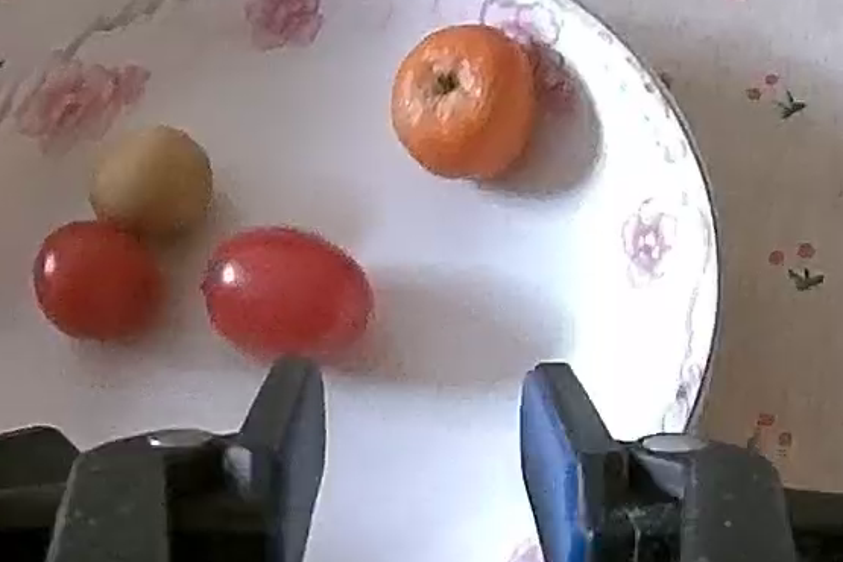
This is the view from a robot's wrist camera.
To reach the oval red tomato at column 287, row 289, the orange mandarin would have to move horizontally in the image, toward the left.
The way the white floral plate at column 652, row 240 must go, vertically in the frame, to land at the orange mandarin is up.
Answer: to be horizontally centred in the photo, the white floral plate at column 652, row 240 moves left.
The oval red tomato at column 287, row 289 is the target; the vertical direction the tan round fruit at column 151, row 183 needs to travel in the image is down.
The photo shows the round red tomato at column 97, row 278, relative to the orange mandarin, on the left.
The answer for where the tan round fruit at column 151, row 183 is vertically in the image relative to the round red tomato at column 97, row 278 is up.
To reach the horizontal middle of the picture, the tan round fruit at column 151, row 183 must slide right.
